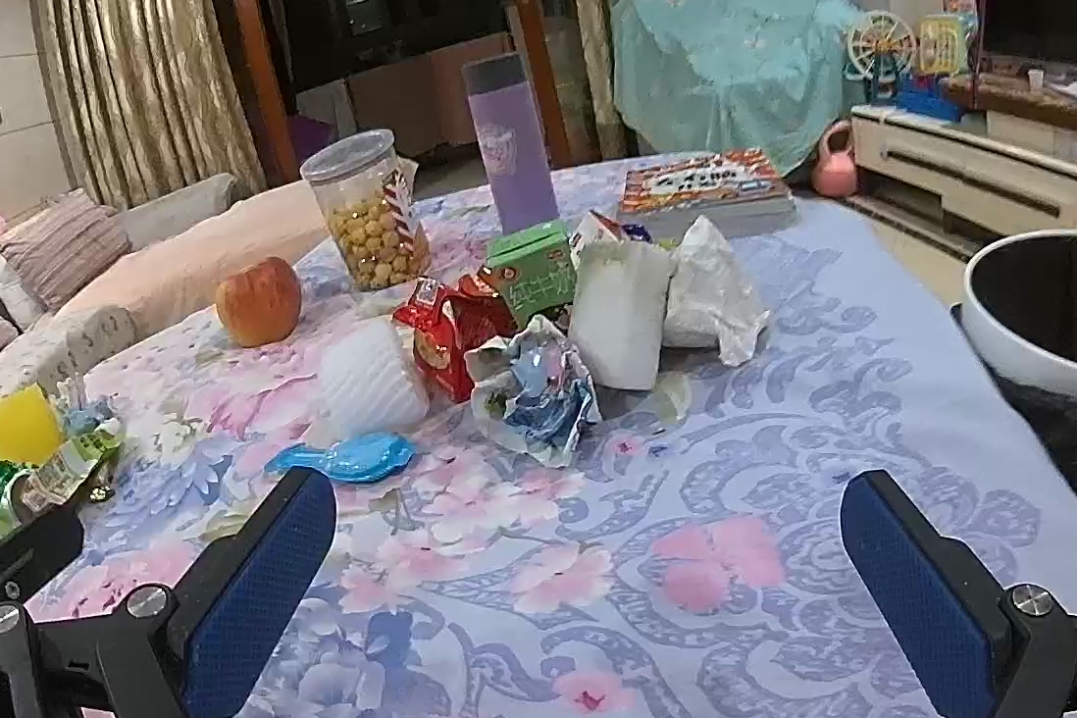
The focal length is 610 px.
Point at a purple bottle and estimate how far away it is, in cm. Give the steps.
Position in the image: (504, 112)
Edge pixels: (479, 150), (542, 135)
Apparent span = √((542 - 479)² + (150 - 135)²) = 65 px
Actual span ≈ 6.3 cm
Distance from the camera = focal length × actual span / apparent span = 610 × 6.3 / 65 = 59.1 cm
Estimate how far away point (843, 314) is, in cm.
35.4
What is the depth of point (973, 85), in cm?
128.0
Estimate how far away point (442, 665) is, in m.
0.20
